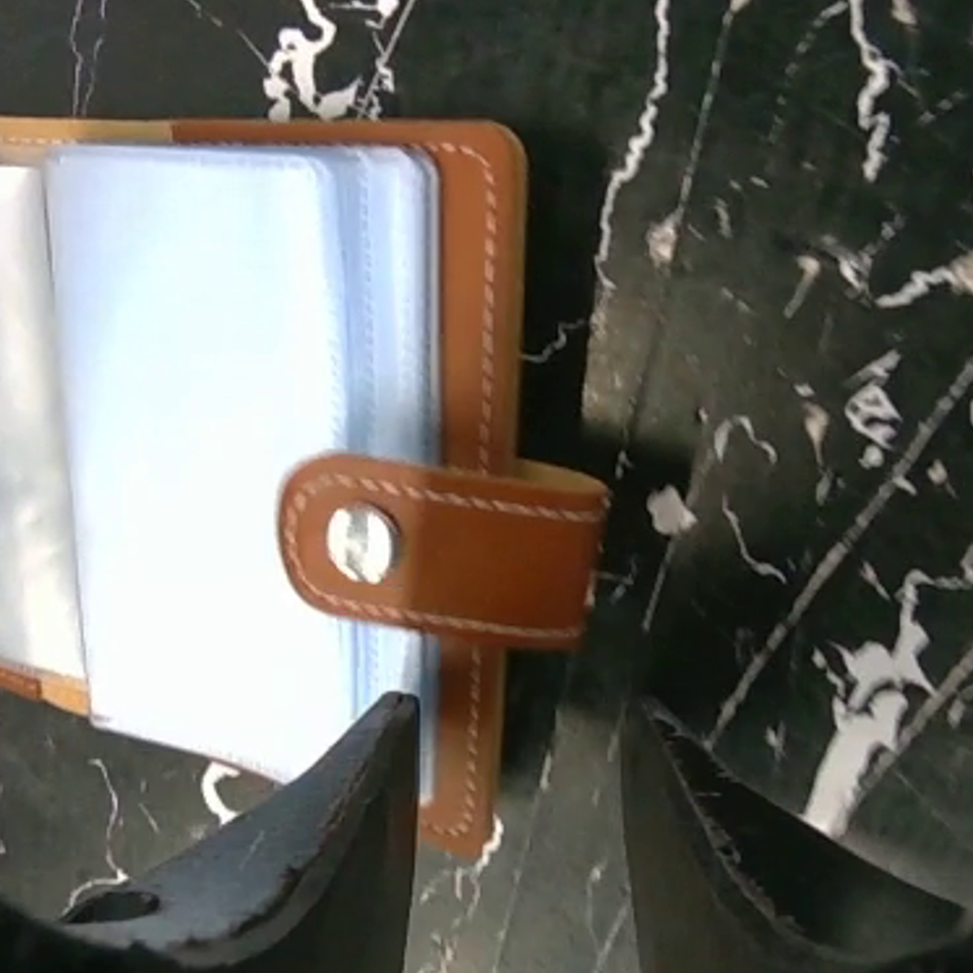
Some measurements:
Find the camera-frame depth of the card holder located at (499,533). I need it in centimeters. 12
